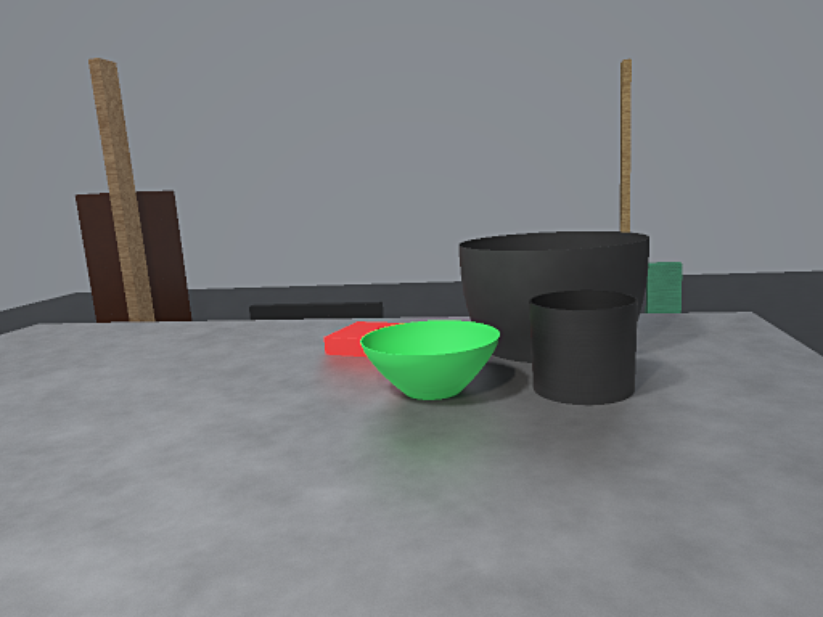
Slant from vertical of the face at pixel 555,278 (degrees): 3
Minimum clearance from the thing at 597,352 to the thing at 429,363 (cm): 3.2
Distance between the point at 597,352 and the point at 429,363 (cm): 15.8
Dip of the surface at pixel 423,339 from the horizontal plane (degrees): 58
